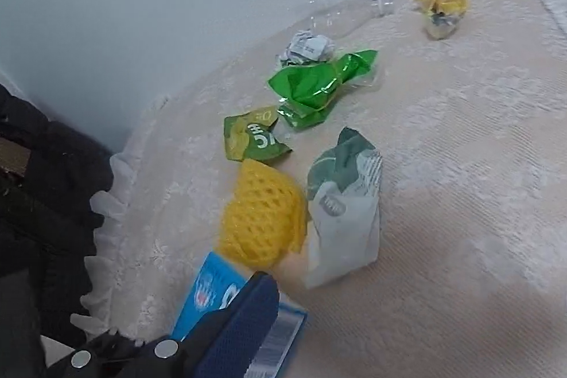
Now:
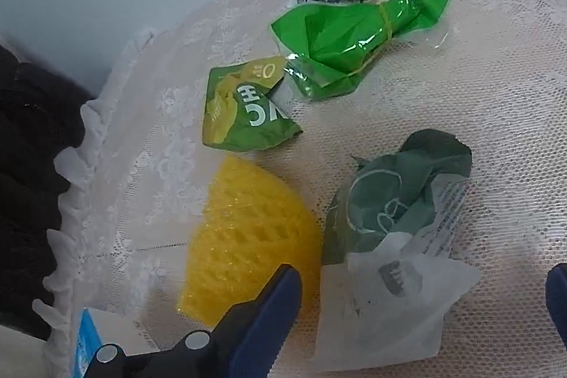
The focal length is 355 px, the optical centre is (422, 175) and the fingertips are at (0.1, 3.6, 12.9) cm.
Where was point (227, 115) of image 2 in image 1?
[242, 143]
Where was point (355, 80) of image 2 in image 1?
[323, 114]
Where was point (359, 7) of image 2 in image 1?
[322, 66]
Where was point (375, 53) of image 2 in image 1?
[334, 94]
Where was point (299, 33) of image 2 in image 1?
[285, 86]
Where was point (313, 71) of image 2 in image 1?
[296, 108]
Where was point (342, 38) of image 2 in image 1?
[312, 87]
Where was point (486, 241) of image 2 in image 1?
[404, 192]
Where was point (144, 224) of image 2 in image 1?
[179, 232]
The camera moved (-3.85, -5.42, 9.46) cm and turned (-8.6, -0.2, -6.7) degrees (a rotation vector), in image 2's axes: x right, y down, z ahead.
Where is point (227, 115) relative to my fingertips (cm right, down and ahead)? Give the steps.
In image 1: (242, 143)
Lens distortion: significant, but it mostly cancels in the depth
Without the rotation = (242, 143) rotated by (8.6, 0.2, 6.7) degrees = (246, 67)
Parallax in y = 67 − 115 = -48 px
Pixels from centre = 67 − 175 = -108 px
Depth = (focal length × move down − pixels from centre × move ahead) ÷ parallax = (355 × (-5.42) − (-108) × 9.46) ÷ (-48) = (-1924.1 − (-1021.68)) ÷ (-48) = -902.42 ÷ (-48) = 18.8 cm
Right of the camera ≈ -11.7 cm
Down from the camera ≈ -3.6 cm
Offset = (right, down, depth) − fingertips = (-11.7, -3.6, 18.8) − (0.1, 3.6, 12.9) = (-11.8, -7.2, 5.9) cm
Between the fingers? no
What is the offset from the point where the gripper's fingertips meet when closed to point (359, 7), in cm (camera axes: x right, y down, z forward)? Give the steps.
In image 1: (322, 66)
Lens distortion: too large to triangulate
Depth ≈ 18.3 cm
Right of the camera ≈ -3.6 cm
Down from the camera ≈ -9.6 cm
Offset = (right, down, depth) − fingertips = (-3.6, -9.6, 18.3) − (0.1, 3.6, 12.9) = (-3.7, -13.2, 5.4) cm
Between the fingers? no
